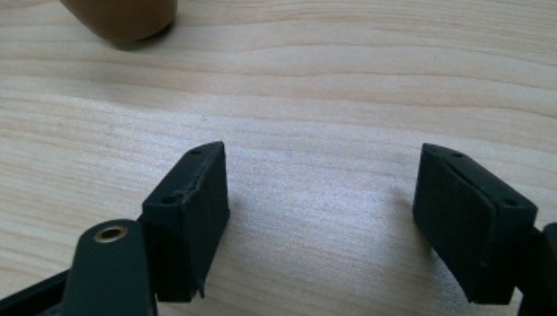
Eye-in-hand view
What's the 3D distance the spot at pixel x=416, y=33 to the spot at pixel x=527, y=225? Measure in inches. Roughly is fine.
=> about 4 inches
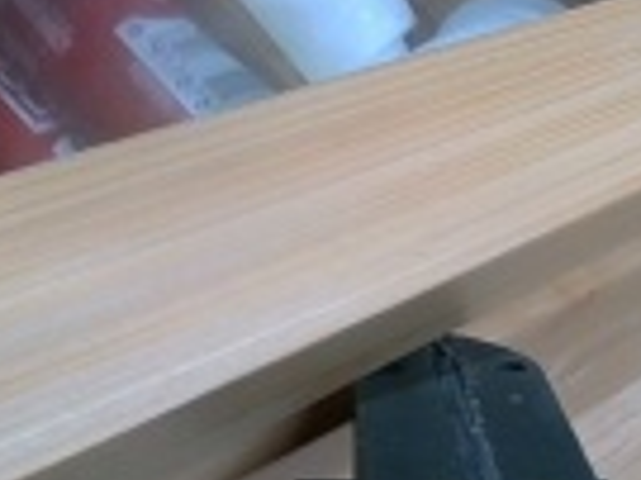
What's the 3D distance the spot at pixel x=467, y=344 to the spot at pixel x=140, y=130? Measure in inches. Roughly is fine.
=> about 2 inches
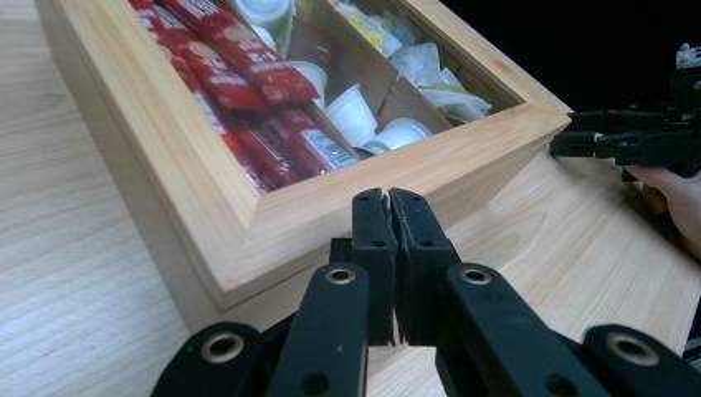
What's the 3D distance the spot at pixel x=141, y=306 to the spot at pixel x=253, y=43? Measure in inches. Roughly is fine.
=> about 5 inches
